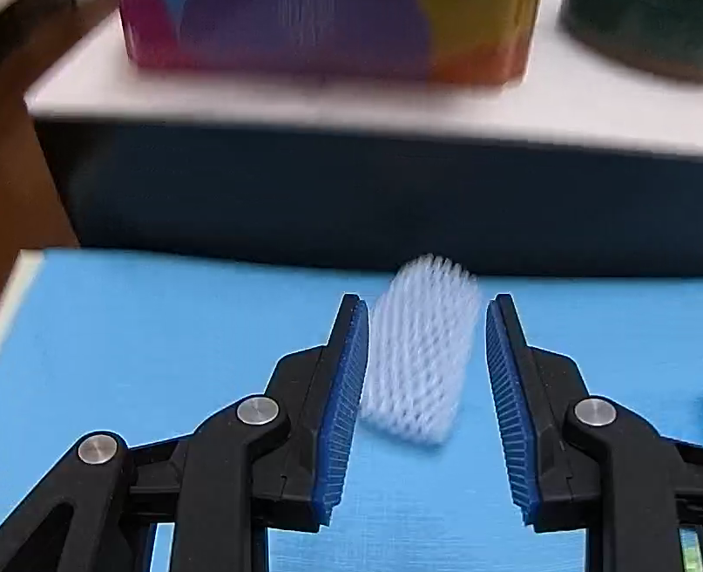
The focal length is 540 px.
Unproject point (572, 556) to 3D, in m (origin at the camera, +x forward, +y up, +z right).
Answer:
(0.207, -0.128, 0.092)

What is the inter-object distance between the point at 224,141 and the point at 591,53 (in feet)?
0.81

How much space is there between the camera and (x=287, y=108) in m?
0.26

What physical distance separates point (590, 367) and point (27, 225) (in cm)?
92.3

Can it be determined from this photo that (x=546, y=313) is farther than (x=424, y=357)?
Yes

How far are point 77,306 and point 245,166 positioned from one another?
0.13 m

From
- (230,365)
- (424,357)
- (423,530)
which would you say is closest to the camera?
(423,530)

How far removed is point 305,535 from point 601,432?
0.594ft

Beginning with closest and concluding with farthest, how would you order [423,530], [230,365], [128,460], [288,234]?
[128,460] → [423,530] → [230,365] → [288,234]

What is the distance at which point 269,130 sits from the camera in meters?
0.26

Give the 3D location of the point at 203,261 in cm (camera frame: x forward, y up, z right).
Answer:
(32.5, 1.3, -9.2)

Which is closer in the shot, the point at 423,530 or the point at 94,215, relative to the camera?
the point at 423,530

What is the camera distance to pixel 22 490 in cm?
21.5

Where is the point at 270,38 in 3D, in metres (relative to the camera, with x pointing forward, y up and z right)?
(0.258, 0.126, -0.046)

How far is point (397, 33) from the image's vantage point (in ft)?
0.81

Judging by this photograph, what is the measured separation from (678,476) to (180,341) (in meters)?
0.26

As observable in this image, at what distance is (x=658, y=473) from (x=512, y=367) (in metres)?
0.04

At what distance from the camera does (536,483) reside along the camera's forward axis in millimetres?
72

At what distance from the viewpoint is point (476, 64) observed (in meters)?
0.26

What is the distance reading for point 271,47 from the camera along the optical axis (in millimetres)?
262

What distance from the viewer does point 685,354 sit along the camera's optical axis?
26.9cm

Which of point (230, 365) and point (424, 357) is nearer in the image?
point (424, 357)

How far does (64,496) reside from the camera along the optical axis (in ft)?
0.22
